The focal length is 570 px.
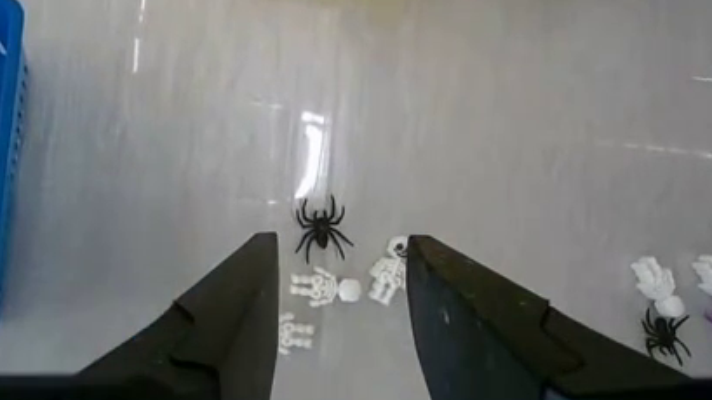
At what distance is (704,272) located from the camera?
1.133 feet

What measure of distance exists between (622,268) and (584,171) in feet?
0.19

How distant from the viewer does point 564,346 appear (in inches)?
2.70

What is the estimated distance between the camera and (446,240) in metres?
0.31

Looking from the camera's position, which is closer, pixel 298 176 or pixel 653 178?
pixel 298 176

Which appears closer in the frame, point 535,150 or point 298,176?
point 298,176

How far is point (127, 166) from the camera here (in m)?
0.26

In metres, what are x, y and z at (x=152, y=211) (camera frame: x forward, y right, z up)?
(0.266, -0.099, -0.006)

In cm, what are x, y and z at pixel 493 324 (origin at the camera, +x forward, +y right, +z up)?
(7.4, 1.7, -1.5)

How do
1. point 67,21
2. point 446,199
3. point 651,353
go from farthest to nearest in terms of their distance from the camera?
point 651,353 > point 446,199 > point 67,21

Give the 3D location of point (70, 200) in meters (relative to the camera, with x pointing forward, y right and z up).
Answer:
(0.256, -0.136, -0.001)

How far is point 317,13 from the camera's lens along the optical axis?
0.29 meters

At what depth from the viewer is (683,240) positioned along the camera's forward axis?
34.8cm

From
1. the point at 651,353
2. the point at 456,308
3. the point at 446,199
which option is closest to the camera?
the point at 456,308

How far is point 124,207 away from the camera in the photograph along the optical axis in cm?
26.3

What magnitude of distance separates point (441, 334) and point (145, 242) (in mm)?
208

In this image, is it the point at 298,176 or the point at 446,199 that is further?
the point at 446,199

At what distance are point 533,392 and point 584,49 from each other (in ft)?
1.01

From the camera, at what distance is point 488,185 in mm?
315

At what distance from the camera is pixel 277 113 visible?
0.28 metres

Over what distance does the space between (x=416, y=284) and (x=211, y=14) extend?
0.725ft

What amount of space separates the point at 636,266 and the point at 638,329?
35 millimetres

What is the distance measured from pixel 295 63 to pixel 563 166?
160 millimetres
